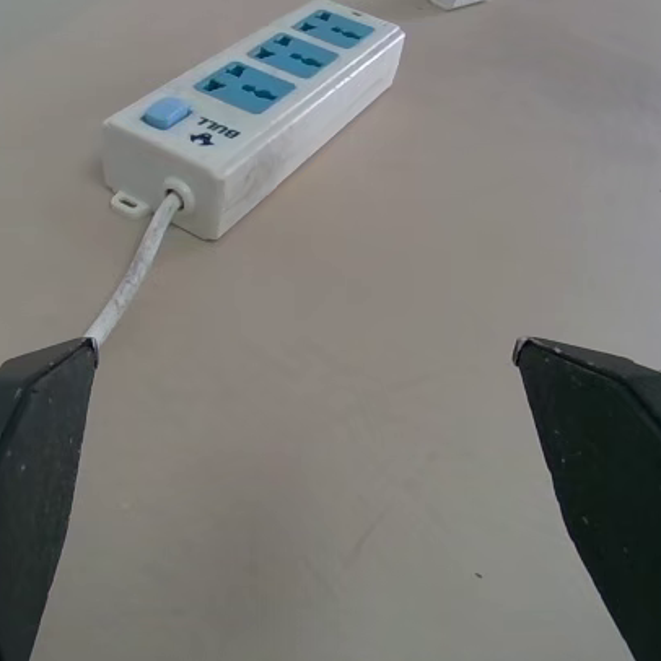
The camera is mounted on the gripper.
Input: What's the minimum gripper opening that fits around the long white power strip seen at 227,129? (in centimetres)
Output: I'd say 6.3 centimetres.
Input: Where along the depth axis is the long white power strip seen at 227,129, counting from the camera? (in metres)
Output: Maybe 0.246 metres.
